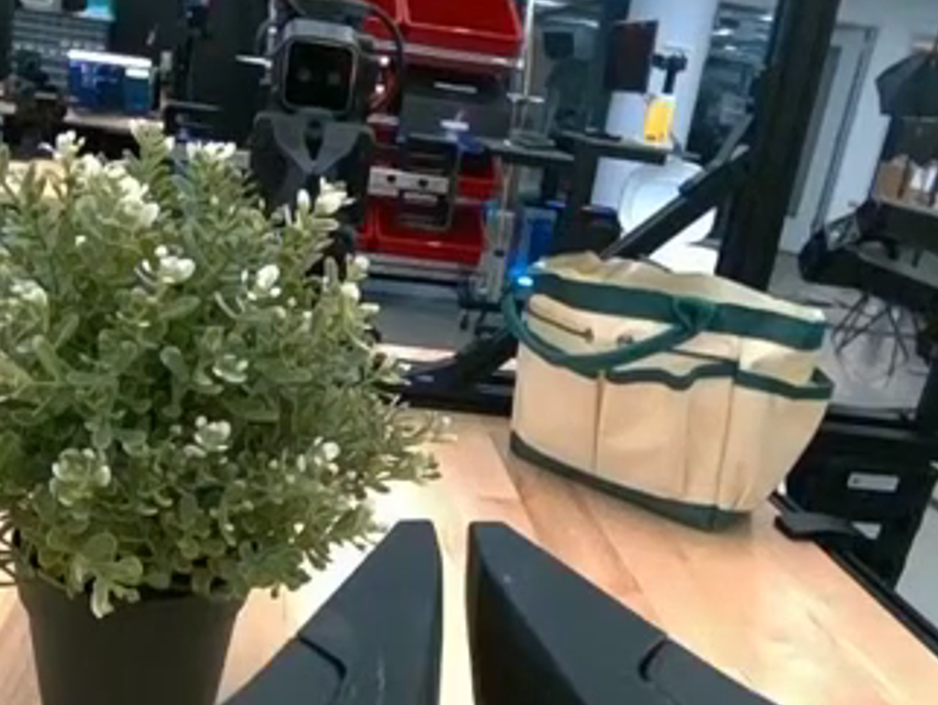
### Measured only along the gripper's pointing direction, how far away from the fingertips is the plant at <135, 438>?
0.14 m

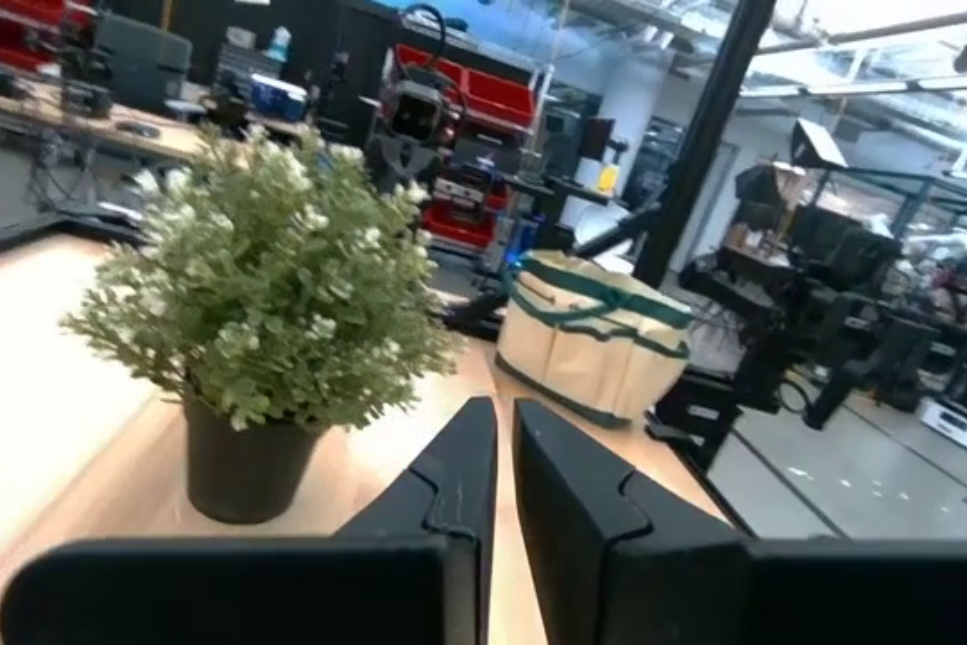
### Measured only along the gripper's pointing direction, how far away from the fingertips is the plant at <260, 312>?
0.13 m

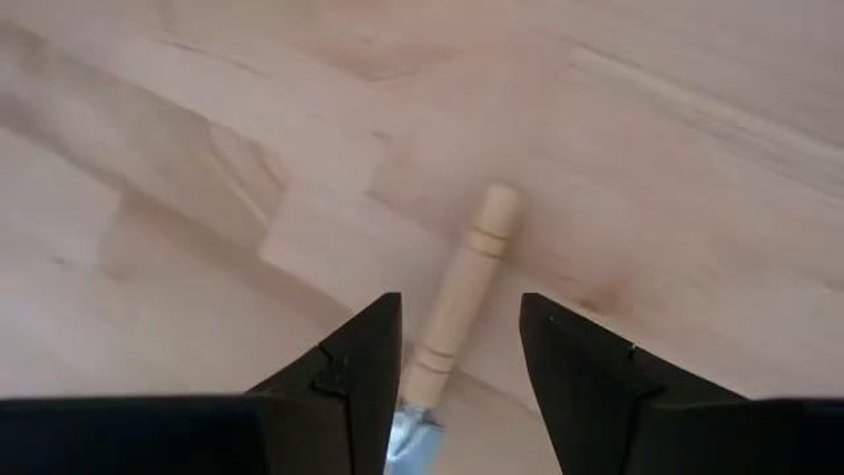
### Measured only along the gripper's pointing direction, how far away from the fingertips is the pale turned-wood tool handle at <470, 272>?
0.05 m

